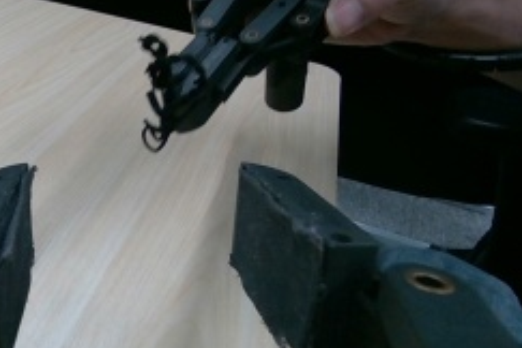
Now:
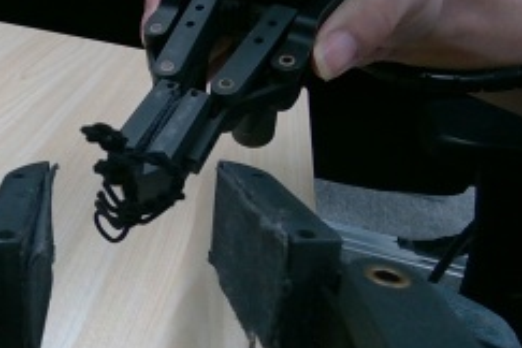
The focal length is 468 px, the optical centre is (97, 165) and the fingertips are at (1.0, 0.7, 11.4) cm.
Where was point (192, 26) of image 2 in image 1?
out of view
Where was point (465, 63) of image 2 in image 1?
[480, 45]
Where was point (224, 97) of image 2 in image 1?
[249, 45]
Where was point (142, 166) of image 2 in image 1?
[181, 86]
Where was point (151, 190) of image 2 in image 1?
[186, 108]
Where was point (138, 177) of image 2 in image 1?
[176, 97]
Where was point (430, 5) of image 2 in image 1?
out of view
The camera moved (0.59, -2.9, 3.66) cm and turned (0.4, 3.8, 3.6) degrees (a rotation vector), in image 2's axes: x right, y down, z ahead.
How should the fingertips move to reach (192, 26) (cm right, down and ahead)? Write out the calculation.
In image 1: out of view, so can't triangulate
Depth ~ 18.2 cm
Right of the camera = (x - centre x) * depth / focal length = (192 - 97) * 18.2 / 468 = 3.7 cm
Down from the camera = (y - centre y) * depth / focal length = (26 - 165) * 18.2 / 468 = -5.4 cm
Offset = (right, down, depth) - fingertips = (3.7, -5.4, 18.2) - (1.0, 0.7, 11.4) = (2.7, -6.1, 6.8) cm
Would closing now pinch that exact spot? no
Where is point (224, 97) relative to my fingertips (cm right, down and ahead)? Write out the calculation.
In image 1: (249, 45)
Lens distortion: small
Corrected for the turn = (249, 45) rotated by (-0.4, -3.8, -3.6) degrees = (208, 42)
Disparity in y = 42 - 97 = -55 px
Pixels from centre = 42 - 165 = -123 px
Depth = (focal length * move down - pixels from centre * move ahead) / disparity = (468 * (-2.9) - (-123) * 3.66) / (-55) = (-1357.2 - (-450.18)) / (-55) = -907.02 / (-55) = 16.5 cm
Right of the camera = (x - centre x) * depth / focal length = (224 - 97) * 16.5 / 468 = 4.5 cm
Down from the camera = (y - centre y) * depth / focal length = (97 - 165) * 16.5 / 468 = -2.4 cm
Offset = (right, down, depth) - fingertips = (4.5, -2.4, 16.5) - (1.0, 0.7, 11.4) = (3.5, -3.1, 5.1) cm
Would closing now pinch that exact spot? no
